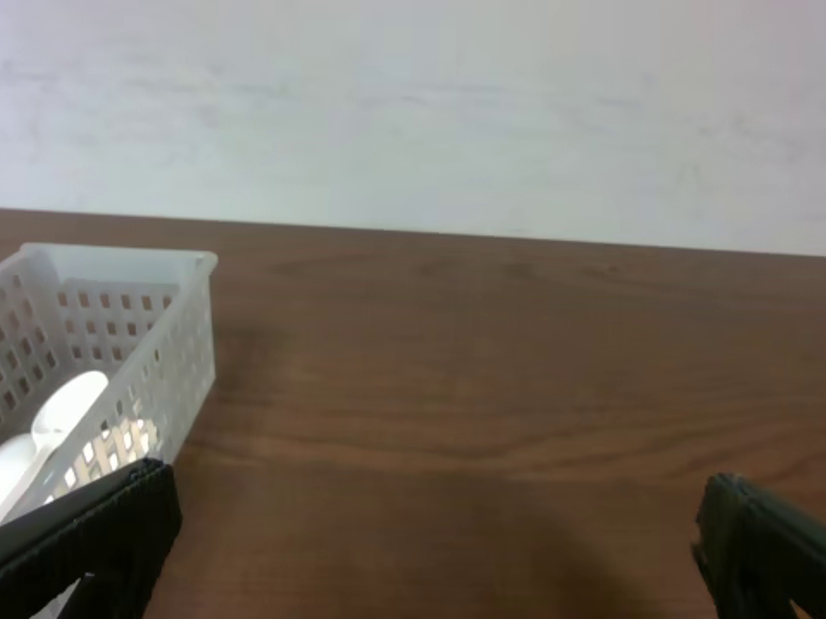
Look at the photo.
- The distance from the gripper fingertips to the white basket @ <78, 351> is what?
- I estimate 36.6 cm.
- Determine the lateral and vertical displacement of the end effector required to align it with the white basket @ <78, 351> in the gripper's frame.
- Move the gripper 24.0 cm to the left and 11.1 cm down.
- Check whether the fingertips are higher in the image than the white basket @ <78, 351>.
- No.
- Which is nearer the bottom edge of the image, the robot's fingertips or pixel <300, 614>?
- Pixel <300, 614> is closer to the bottom edge than the robot's fingertips.
